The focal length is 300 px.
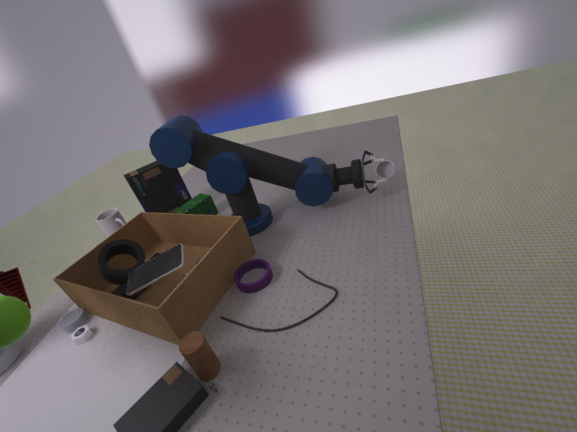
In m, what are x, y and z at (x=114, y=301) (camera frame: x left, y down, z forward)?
(0.371, 0.182, 0.624)

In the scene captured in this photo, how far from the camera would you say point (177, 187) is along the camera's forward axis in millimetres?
1033

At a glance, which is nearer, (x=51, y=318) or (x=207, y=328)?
(x=207, y=328)

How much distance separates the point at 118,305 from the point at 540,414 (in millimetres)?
1325

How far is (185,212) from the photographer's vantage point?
97.0 centimetres

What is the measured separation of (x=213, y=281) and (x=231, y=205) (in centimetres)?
27.4

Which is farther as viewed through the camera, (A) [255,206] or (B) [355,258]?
(A) [255,206]

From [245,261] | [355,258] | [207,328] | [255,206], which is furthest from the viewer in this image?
[255,206]

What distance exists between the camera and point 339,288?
641 mm

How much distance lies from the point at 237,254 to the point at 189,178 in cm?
83.9

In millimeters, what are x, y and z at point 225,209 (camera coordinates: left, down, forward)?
(229, -23, 1079)

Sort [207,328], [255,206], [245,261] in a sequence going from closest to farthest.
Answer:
[207,328], [245,261], [255,206]

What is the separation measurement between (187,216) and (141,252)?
0.153 m

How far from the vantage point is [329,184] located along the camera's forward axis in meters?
0.852

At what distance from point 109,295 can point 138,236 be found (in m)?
0.347

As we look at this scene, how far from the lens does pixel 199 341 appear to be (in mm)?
505

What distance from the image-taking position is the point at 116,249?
2.545 feet

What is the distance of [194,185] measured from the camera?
53.43 inches

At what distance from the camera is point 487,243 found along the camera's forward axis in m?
1.678

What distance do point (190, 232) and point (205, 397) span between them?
0.490m

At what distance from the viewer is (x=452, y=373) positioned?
46.11 inches

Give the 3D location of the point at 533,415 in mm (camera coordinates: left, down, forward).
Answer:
(-799, 655, 1009)
